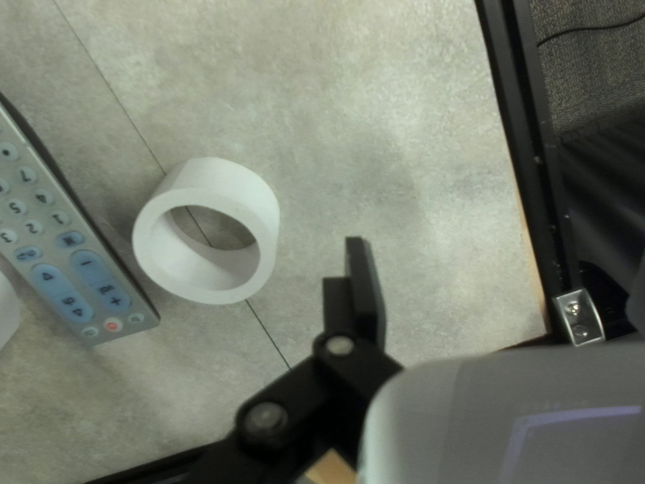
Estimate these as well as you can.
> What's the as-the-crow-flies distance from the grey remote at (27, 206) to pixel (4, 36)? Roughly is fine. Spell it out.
Three inches.
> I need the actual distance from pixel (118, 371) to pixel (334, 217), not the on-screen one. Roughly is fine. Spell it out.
Seven inches.
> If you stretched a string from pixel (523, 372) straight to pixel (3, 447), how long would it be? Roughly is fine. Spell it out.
Sixteen inches.
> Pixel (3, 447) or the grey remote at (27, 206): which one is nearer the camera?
The grey remote at (27, 206).
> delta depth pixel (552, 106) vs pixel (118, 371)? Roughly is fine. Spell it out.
Thirty-one inches.
